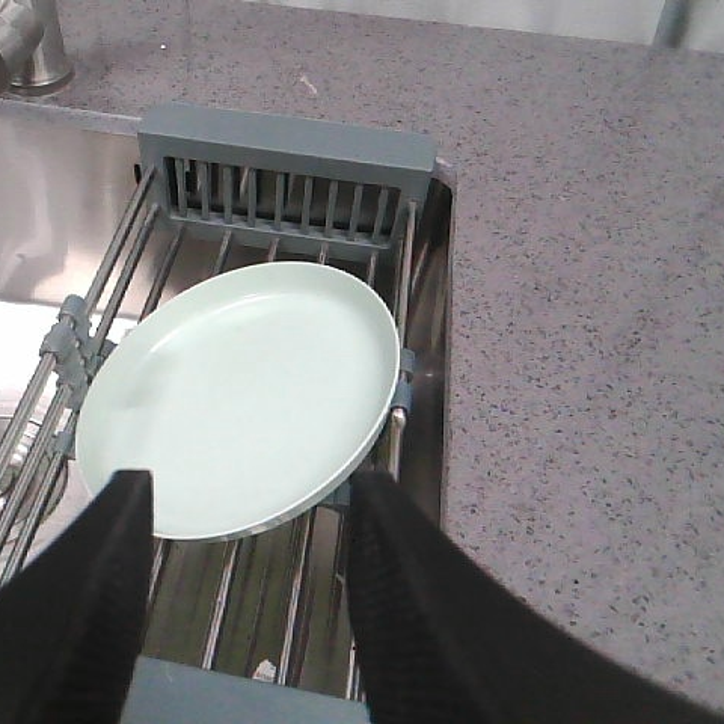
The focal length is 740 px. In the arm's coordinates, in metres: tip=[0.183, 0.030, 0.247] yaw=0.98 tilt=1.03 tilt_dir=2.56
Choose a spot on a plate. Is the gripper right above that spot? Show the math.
Plate: pixel (248, 392)
Going straight down, the gripper lands at: (250, 715)
Offset right in the picture: about -0.003 m
Offset up in the picture: about 0.159 m
Picture right, in the arm's axes = (cos(yaw), sin(yaw)) = (cos(0.98), sin(0.98)) = (0.557, 0.830)
Picture up, in the arm's axes = (-sin(yaw), cos(yaw)) = (-0.830, 0.557)
Move = offset right * picture right + offset up * picture up = -0.003 * (0.557, 0.830) + 0.159 * (-0.830, 0.557) = (-0.134, 0.086) m
Target = tip + move = (0.183, 0.030) + (-0.134, 0.086) = (0.049, 0.116) m
Distance to move = sqrt((-0.134)^2 + 0.086^2) = 0.159 m
Lined up (within 0.02 m)? 0.159 >= 0.02, so no
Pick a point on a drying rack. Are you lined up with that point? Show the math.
Drying rack: pixel (234, 189)
Going straight down, the gripper lands at: (250, 715)
Offset right in the picture: about -0.013 m
Offset up in the picture: about 0.316 m
Picture right, in the arm's axes = (cos(yaw), sin(yaw)) = (cos(0.98), sin(0.98)) = (0.557, 0.830)
Picture up, in the arm's axes = (-sin(yaw), cos(yaw)) = (-0.830, 0.557)
Move = offset right * picture right + offset up * picture up = -0.013 * (0.557, 0.830) + 0.316 * (-0.830, 0.557) = (-0.270, 0.165) m
Target = tip + move = (0.183, 0.030) + (-0.270, 0.165) = (-0.087, 0.195) m
Distance to move = sqrt((-0.270)^2 + 0.165^2) = 0.316 m
Lined up (within 0.02 m)? 0.316 >= 0.02, so no
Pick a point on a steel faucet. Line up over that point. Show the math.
Steel faucet: pixel (3, 46)
Going straight down, the gripper lands at: (250, 715)
Offset right in the picture: about -0.145 m
Offset up in the picture: about 0.342 m
Picture right, in the arm's axes = (cos(yaw), sin(yaw)) = (cos(0.98), sin(0.98)) = (0.557, 0.830)
Picture up, in the arm's axes = (-sin(yaw), cos(yaw)) = (-0.830, 0.557)
Move = offset right * picture right + offset up * picture up = -0.145 * (0.557, 0.830) + 0.342 * (-0.830, 0.557) = (-0.365, 0.070) m
Target = tip + move = (0.183, 0.030) + (-0.365, 0.070) = (-0.182, 0.100) m
Distance to move = sqrt((-0.365)^2 + 0.070^2) = 0.372 m
Lined up before moving (within 0.02 m)? 0.372 >= 0.02, so no
